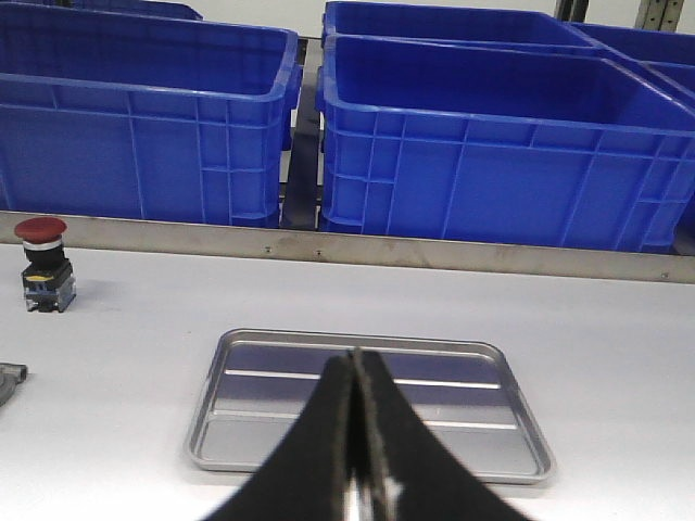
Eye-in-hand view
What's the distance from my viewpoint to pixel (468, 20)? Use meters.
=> 1.08 meters.
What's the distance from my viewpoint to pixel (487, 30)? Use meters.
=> 1.09 meters.
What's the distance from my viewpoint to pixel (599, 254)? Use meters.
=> 0.61 meters.
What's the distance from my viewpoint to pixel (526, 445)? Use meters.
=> 0.37 meters.
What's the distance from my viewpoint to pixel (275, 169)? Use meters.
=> 0.59 meters.
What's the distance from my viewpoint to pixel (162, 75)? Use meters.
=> 0.80 meters.
